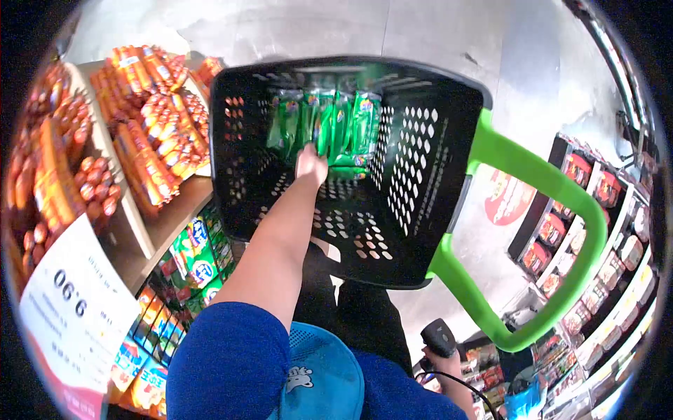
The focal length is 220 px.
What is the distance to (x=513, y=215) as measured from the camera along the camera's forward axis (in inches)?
39.80

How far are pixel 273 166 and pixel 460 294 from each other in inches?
26.66

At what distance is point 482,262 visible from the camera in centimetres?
122.9

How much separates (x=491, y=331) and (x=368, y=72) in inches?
26.05

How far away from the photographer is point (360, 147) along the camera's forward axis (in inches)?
24.02

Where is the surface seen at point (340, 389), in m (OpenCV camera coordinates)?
(0.004, 0.171, 0.167)

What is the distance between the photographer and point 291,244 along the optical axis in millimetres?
295

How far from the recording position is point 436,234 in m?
0.352

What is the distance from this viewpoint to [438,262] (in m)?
0.336

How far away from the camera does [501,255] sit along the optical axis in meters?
1.206

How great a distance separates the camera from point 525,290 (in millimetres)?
1556

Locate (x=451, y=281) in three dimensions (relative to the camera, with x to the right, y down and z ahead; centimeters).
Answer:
(18.6, 10.0, 30.4)

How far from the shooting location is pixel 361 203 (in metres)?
0.647

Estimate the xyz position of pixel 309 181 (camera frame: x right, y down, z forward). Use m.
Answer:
(-0.052, -0.075, 0.417)
